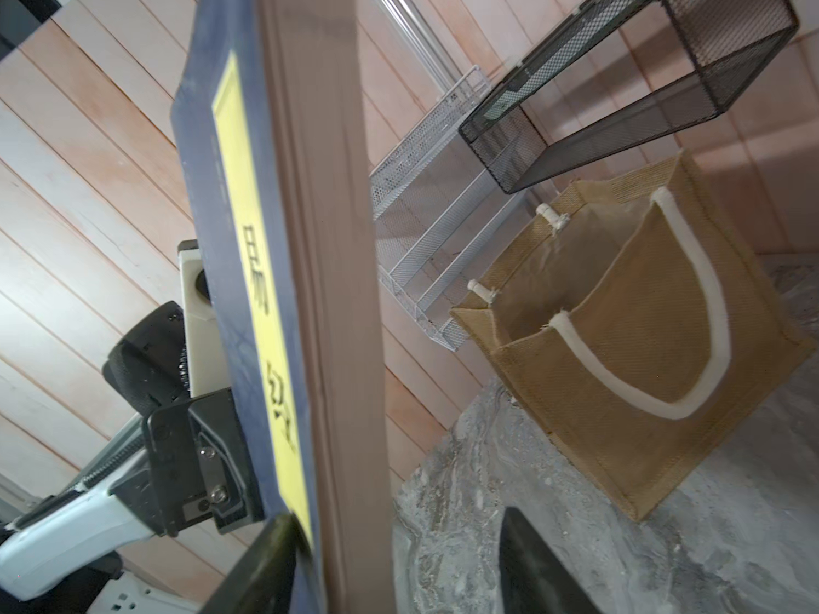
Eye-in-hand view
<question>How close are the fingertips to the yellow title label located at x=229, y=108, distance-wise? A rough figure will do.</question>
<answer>Close to 4 inches.</answer>
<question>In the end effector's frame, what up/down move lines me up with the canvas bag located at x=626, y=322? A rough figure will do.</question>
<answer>You'd move 3 inches down.</answer>
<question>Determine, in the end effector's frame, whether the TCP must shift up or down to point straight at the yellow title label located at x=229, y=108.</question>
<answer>Move the gripper up.</answer>
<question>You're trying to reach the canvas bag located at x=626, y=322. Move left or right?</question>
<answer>Right, no doubt.</answer>
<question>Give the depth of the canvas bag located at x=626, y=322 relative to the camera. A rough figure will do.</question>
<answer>The depth is 14 inches.</answer>
